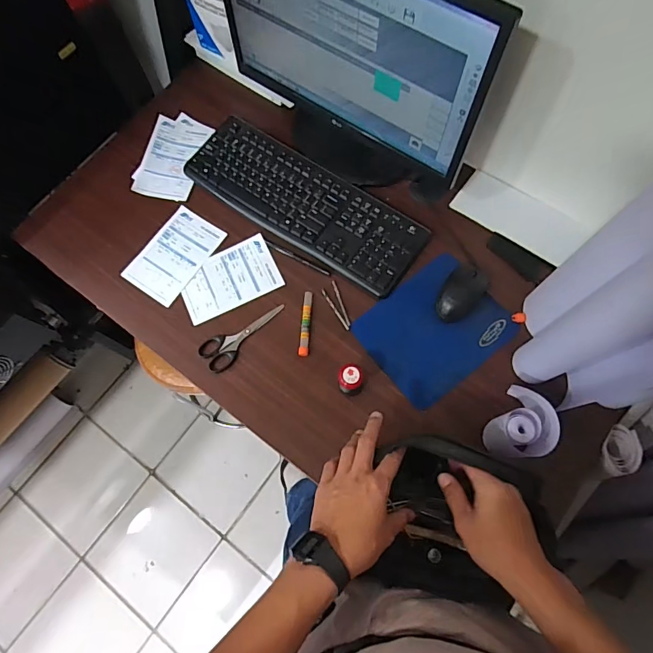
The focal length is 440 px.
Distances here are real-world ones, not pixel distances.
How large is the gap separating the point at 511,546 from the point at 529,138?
576mm

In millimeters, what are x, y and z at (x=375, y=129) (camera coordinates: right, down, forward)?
(78, -312, 693)

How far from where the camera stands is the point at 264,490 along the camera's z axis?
4.380ft

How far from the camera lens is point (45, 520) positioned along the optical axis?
4.492 feet

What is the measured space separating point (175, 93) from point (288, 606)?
0.897 metres

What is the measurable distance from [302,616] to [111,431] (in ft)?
4.205

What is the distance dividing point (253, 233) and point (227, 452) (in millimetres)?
848

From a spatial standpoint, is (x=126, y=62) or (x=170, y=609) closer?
(x=126, y=62)

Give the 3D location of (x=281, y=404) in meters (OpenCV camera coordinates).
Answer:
(-0.070, 0.120, 0.673)

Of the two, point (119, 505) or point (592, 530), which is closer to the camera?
point (592, 530)

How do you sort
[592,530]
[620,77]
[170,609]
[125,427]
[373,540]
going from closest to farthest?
1. [373,540]
2. [620,77]
3. [592,530]
4. [170,609]
5. [125,427]

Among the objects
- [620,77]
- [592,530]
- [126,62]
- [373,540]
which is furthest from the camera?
[126,62]

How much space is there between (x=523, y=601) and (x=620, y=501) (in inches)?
21.53

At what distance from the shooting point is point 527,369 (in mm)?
650

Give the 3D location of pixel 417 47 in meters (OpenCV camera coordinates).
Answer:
(0.111, -0.342, 0.536)

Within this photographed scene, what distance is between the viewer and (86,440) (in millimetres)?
1440

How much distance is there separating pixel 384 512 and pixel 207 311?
1.419 ft

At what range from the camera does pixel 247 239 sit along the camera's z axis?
0.757 metres

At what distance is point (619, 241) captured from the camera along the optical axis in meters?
0.466

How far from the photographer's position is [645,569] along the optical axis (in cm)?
86.9

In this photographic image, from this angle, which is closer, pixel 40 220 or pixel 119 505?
pixel 40 220

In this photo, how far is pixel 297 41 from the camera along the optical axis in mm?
654

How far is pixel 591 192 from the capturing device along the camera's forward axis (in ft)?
2.238
